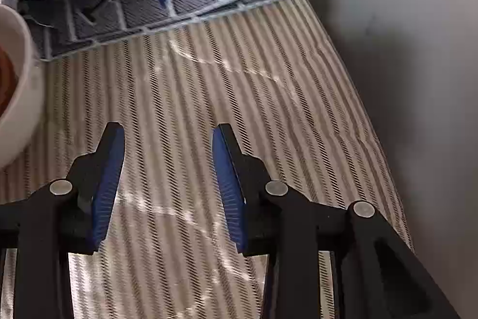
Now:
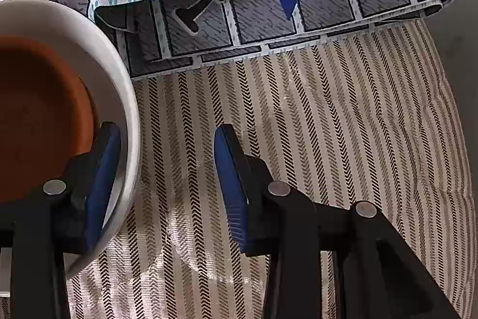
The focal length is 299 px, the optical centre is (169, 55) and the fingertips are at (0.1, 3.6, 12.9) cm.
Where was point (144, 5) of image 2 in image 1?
[57, 6]
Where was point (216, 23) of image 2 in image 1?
[109, 16]
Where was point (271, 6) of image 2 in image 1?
out of view
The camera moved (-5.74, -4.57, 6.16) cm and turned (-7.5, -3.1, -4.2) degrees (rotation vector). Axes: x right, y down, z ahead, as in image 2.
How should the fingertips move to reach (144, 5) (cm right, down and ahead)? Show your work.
In image 1: (57, 6)
Lens distortion: too large to triangulate
Estimated depth ≈ 15.9 cm
Right of the camera = (x - centre x) × depth / focal length = (144 - 169) × 15.9 / 299 = -1.3 cm
Down from the camera = (y - centre y) × depth / focal length = (5 - 55) × 15.9 / 299 = -2.7 cm
Offset = (right, down, depth) - fingertips = (-1.3, -2.7, 15.9) - (0.1, 3.6, 12.9) = (-1.4, -6.3, 3.0) cm
Between the fingers? no
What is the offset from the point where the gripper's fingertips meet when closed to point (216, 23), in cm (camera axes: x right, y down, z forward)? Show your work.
In image 1: (109, 16)
Lens distortion: small
Corrected for the turn = (109, 16) rotated by (7.5, 3.1, 4.2) degrees = (129, -28)
Shift in x = 129 - 216 = -87 px
Pixels from centre = 129 - 169 = -40 px
Depth = (focal length × move right - pixels from centre × move ahead) / shift = (299 × (-5.74) - (-40) × 6.16) / (-87) = (-1716.26 - (-246.4)) / (-87) = -1469.86 / (-87) = 16.9 cm
Right of the camera = (x - centre x) × depth / focal length = (216 - 169) × 16.9 / 299 = 2.7 cm
Down from the camera = (y - centre y) × depth / focal length = (23 - 55) × 16.9 / 299 = -1.8 cm
Offset = (right, down, depth) - fingertips = (2.7, -1.8, 16.9) - (0.1, 3.6, 12.9) = (2.6, -5.4, 4.0) cm
Between the fingers? no
